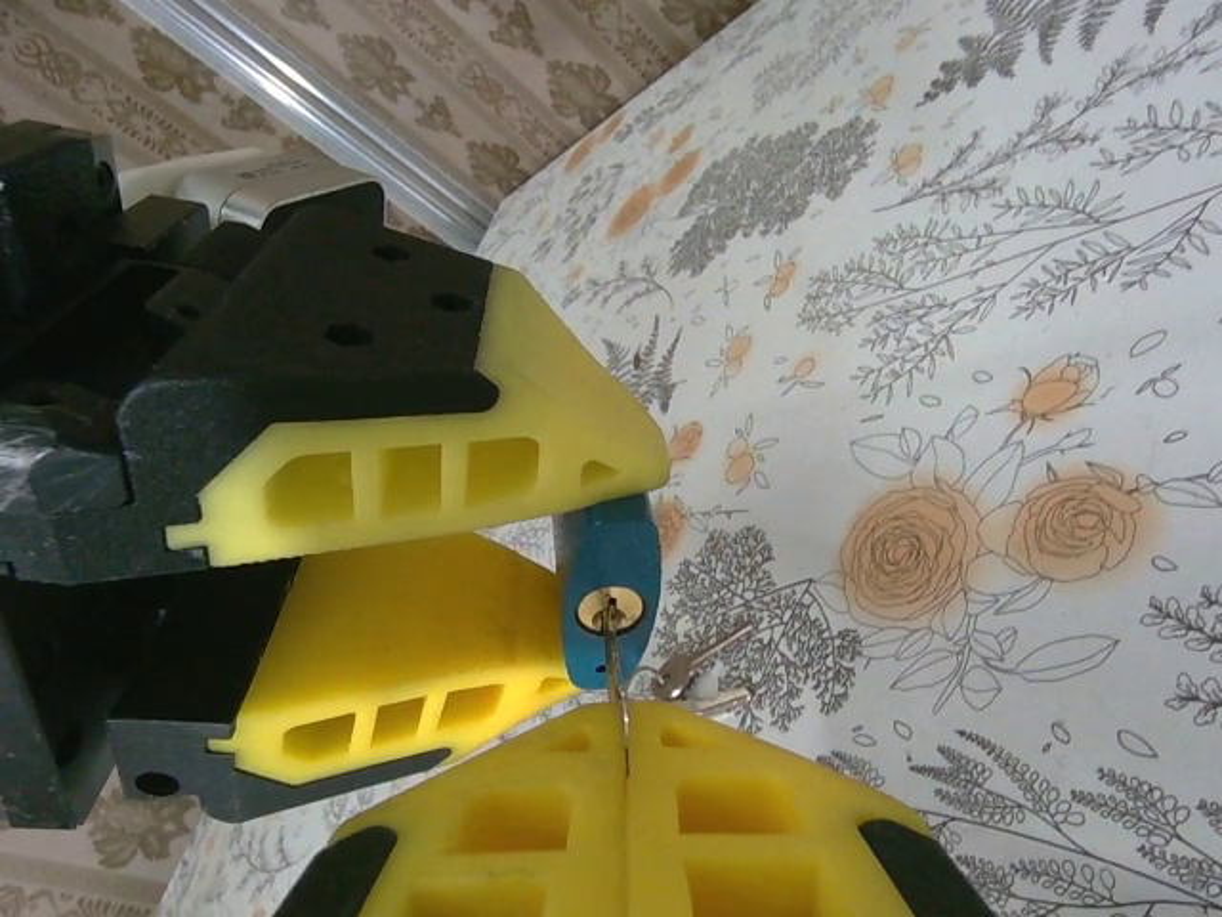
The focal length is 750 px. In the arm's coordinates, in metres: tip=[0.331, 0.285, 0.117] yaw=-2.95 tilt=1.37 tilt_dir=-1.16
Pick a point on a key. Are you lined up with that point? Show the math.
Key: pixel (613, 661)
Spot straight below the gripper: (1018, 911)
Error right in the picture: about -0.010 m
Error up in the picture: about 0.019 m
Picture right, in the arm's axes = (cos(yaw), sin(yaw)) = (cos(-2.95), sin(-2.95)) = (-0.982, -0.190)
Picture up, in the arm's axes = (-sin(yaw), cos(yaw)) = (0.190, -0.982)
Move = error right * picture right + error up * picture up = -0.010 * (-0.982, -0.190) + 0.019 * (0.190, -0.982) = (0.013, -0.017) m
Goal = tip + move = (0.331, 0.285) + (0.013, -0.017) = (0.344, 0.268) m
Distance to move = sqrt(0.013^2 + (-0.017)^2) = 0.021 m
Lined up (within 0.02 m)? 0.021 >= 0.02, so no
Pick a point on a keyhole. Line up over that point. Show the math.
Keyhole: pixel (606, 612)
Spot straight below the gripper: (1018, 911)
Error right in the picture: about -0.006 m
Error up in the picture: about 0.024 m
Picture right, in the arm's axes = (cos(yaw), sin(yaw)) = (cos(-2.95), sin(-2.95)) = (-0.982, -0.190)
Picture up, in the arm's axes = (-sin(yaw), cos(yaw)) = (0.190, -0.982)
Move = error right * picture right + error up * picture up = -0.006 * (-0.982, -0.190) + 0.024 * (0.190, -0.982) = (0.010, -0.022) m
Goal = tip + move = (0.331, 0.285) + (0.010, -0.022) = (0.341, 0.263) m
Distance to move = sqrt(0.010^2 + (-0.022)^2) = 0.024 m
Already lined up (within 0.02 m)? 0.024 >= 0.02, so no
